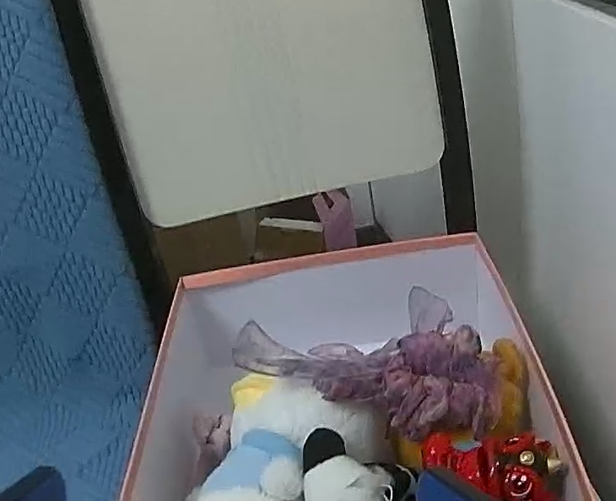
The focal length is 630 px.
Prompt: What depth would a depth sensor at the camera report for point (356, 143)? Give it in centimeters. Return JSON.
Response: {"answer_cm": 53.3}

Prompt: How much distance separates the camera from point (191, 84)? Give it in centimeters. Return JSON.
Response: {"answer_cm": 50.0}

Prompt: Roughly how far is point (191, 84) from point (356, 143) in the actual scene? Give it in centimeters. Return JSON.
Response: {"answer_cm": 14.8}

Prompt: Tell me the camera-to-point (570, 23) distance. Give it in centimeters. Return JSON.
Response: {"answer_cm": 42.8}

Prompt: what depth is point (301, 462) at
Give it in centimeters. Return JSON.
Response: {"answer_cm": 38.3}

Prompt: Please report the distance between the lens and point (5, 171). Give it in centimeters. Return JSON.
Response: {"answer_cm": 50.1}

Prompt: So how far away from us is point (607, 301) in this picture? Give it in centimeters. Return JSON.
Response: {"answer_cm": 46.0}

